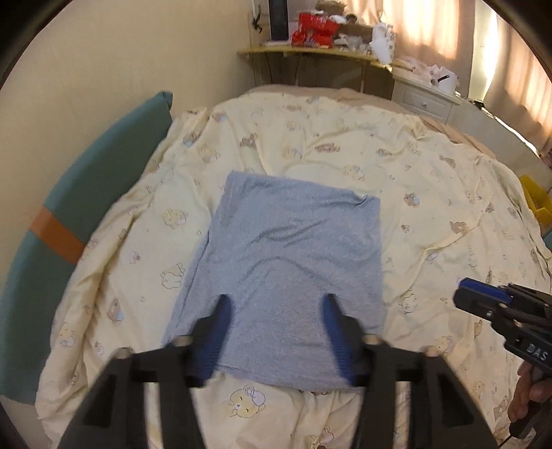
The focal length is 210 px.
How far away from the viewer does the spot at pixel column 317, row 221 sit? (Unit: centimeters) 39.3 centimeters
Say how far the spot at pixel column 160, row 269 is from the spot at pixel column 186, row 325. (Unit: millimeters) 128 millimeters
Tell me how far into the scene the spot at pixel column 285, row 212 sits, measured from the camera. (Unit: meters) 0.405 meters
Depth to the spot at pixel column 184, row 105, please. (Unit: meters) 0.624 meters
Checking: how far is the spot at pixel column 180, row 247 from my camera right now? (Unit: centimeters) 38.8 centimeters
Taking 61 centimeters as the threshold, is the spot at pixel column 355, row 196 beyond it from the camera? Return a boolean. false
